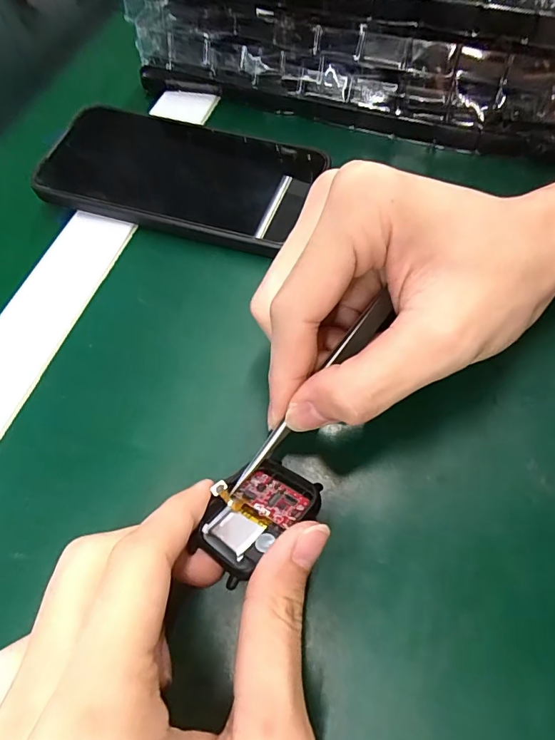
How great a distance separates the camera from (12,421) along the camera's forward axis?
203mm

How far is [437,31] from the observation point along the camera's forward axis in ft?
0.716

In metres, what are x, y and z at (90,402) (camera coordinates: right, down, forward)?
(-0.088, 0.015, 0.208)

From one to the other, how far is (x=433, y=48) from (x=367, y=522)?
0.235 m

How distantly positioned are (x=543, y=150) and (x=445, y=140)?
2.15 inches

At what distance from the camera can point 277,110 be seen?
0.290 meters

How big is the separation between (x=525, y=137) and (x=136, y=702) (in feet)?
1.029

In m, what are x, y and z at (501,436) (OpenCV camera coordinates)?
(0.097, 0.029, 0.191)

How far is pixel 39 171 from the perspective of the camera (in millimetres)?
256

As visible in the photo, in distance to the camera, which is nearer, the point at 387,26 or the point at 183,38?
the point at 387,26

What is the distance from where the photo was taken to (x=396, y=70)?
0.243 meters

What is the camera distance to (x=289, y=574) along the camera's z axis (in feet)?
0.463

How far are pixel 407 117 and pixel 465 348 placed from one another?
189 millimetres

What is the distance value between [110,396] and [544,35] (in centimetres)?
26.3

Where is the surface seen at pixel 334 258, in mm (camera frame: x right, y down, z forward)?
(19, -37, 148)

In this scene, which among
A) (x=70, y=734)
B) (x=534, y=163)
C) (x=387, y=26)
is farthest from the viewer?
(x=534, y=163)

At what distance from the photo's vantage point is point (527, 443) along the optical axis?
7.43 inches

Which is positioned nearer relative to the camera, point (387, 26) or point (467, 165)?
point (387, 26)

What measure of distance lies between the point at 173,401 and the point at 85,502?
0.057 metres

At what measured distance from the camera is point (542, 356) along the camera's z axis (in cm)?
20.6

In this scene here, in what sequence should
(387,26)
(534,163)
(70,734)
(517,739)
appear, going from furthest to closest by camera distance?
(534,163) → (387,26) → (517,739) → (70,734)

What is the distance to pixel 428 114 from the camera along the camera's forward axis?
0.260 metres
